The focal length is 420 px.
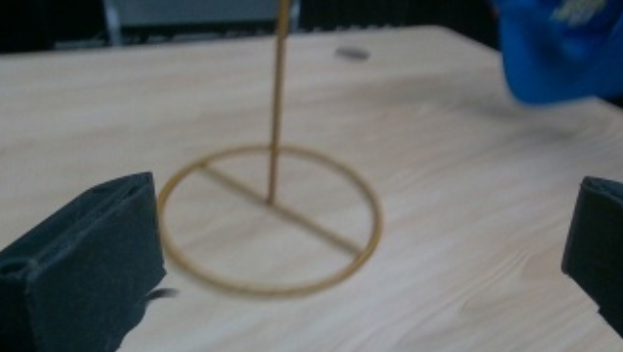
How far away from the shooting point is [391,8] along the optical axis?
2.602 meters

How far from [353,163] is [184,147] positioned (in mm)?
143

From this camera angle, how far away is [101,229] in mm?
68

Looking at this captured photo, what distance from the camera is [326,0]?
7.858 feet

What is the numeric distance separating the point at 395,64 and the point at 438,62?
7.2 centimetres

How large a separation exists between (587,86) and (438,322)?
0.300 metres

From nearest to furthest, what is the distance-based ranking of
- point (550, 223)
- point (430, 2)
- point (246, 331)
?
point (246, 331)
point (550, 223)
point (430, 2)

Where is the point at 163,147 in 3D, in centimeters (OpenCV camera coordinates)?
(-12.3, -2.3, 35.1)

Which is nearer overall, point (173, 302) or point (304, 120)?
point (173, 302)

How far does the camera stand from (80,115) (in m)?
0.381

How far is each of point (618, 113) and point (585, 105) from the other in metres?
0.041

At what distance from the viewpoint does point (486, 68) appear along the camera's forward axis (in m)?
0.602

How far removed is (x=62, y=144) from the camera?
34.1 centimetres

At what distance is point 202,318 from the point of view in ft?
0.735

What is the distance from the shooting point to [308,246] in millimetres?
275

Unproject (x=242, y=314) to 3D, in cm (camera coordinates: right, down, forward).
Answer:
(-3.7, 7.5, 22.8)

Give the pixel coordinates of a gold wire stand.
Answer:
(271, 221)

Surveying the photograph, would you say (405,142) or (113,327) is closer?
(113,327)
